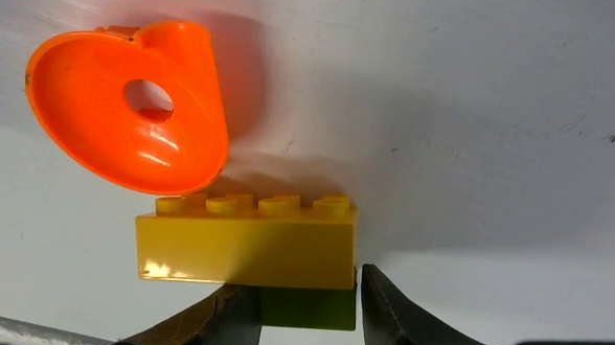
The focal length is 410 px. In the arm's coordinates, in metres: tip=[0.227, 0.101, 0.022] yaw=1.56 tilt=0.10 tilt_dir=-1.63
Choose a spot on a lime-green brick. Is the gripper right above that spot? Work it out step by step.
Lime-green brick: at (310, 313)
Where the gripper would land: (311, 272)
Gap right in the picture ≈ 0.002 m
Gap up in the picture ≈ 0.001 m
Picture right, in the arm's axes = (cos(yaw), sin(yaw)) = (cos(1.56), sin(1.56)) = (0.011, 1.000)
Picture up, in the arm's axes = (-sin(yaw), cos(yaw)) = (-1.000, 0.011)
Move = gap right × picture right + gap up × picture up = 0.002 × (0.011, 1.000) + 0.001 × (-1.000, 0.011) = (-0.001, 0.002) m
Goal = tip + move = (0.227, 0.101) + (-0.001, 0.002) = (0.226, 0.103) m
Length of the move = √((-0.001)² + 0.002²) = 0.002 m
Lined up (within 0.02 m)? 0.002 < 0.02, so yes
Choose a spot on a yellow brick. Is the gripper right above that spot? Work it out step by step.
Yellow brick: at (245, 247)
Where the gripper would land: (311, 272)
Gap right in the picture ≈ -0.016 m
Gap up in the picture ≈ 0.030 m
Picture right, in the arm's axes = (cos(yaw), sin(yaw)) = (cos(1.56), sin(1.56)) = (0.011, 1.000)
Picture up, in the arm's axes = (-sin(yaw), cos(yaw)) = (-1.000, 0.011)
Move = gap right × picture right + gap up × picture up = -0.016 × (0.011, 1.000) + 0.030 × (-1.000, 0.011) = (-0.030, -0.016) m
Goal = tip + move = (0.227, 0.101) + (-0.030, -0.016) = (0.197, 0.085) m
Length of the move = √((-0.030)² + (-0.016)²) = 0.034 m
Lined up (within 0.02 m)? 0.034 ≥ 0.02, so no
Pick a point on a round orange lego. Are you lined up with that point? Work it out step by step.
Round orange lego: at (124, 104)
Where the gripper would land: (311, 272)
Gap right in the picture ≈ -0.046 m
Gap up in the picture ≈ 0.066 m
Picture right, in the arm's axes = (cos(yaw), sin(yaw)) = (cos(1.56), sin(1.56)) = (0.011, 1.000)
Picture up, in the arm's axes = (-sin(yaw), cos(yaw)) = (-1.000, 0.011)
Move = gap right × picture right + gap up × picture up = -0.046 × (0.011, 1.000) + 0.066 × (-1.000, 0.011) = (-0.067, -0.045) m
Goal = tip + move = (0.227, 0.101) + (-0.067, -0.045) = (0.160, 0.056) m
Length of the move = √((-0.067)² + (-0.045)²) = 0.081 m
Lined up (within 0.02 m)? 0.081 ≥ 0.02, so no
